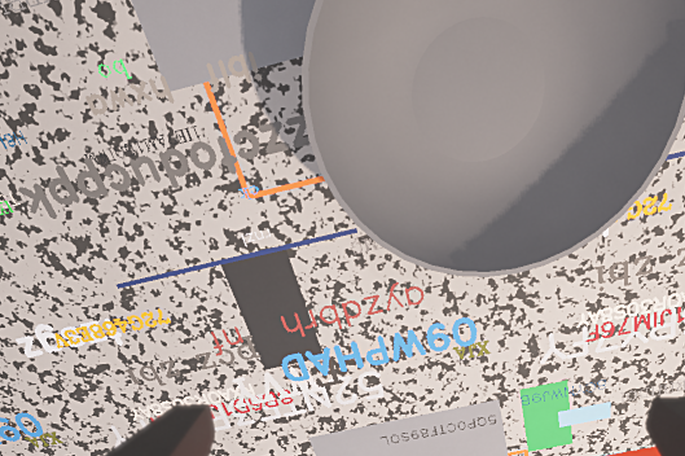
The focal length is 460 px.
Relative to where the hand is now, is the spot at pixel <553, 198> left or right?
right
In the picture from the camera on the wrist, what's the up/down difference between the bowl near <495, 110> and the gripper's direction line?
up by 3.6 centimeters
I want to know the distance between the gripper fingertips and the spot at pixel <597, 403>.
approximately 31.5 centimeters
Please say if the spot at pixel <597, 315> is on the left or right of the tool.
right
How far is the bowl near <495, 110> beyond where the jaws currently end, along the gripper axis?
approximately 20.8 centimeters
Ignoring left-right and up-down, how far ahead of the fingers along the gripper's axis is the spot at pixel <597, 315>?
approximately 21.1 centimeters
